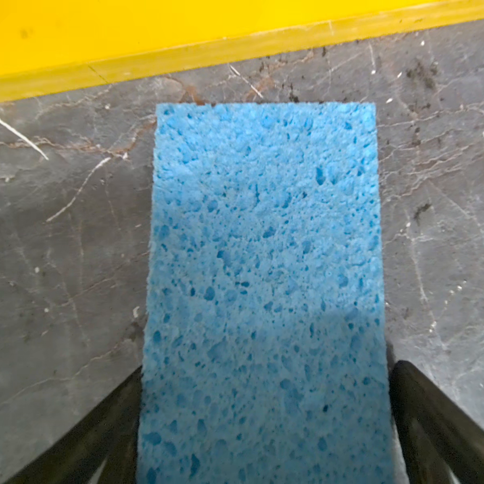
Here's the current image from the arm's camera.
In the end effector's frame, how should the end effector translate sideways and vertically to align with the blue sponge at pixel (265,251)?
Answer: The alignment correction needed for the blue sponge at pixel (265,251) in the tool frame is 0.3 centimeters to the left and 4.4 centimeters up.
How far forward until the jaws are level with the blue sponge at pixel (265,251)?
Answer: The fingertips would draw level with the blue sponge at pixel (265,251) after a forward move of 1.2 centimeters.
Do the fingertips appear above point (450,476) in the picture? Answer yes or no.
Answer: Yes.
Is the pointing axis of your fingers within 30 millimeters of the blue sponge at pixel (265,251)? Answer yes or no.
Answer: No.
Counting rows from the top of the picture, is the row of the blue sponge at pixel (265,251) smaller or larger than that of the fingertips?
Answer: The row number is smaller for the blue sponge at pixel (265,251).
